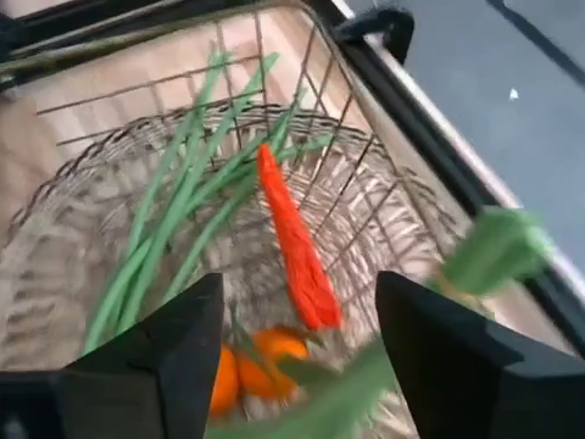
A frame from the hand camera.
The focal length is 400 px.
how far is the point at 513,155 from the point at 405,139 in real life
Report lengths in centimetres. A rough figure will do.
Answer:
121 centimeters.
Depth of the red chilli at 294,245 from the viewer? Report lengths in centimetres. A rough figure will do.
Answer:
24 centimeters.
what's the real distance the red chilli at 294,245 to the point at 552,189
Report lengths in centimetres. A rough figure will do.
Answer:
135 centimeters.
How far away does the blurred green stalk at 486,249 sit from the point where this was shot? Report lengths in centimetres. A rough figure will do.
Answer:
14 centimeters.
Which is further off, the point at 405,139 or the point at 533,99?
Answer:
The point at 533,99.
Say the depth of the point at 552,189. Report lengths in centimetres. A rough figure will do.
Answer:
130 centimeters.
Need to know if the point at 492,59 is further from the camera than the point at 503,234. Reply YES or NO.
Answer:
YES.
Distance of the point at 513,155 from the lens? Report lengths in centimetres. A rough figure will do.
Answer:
136 centimeters.
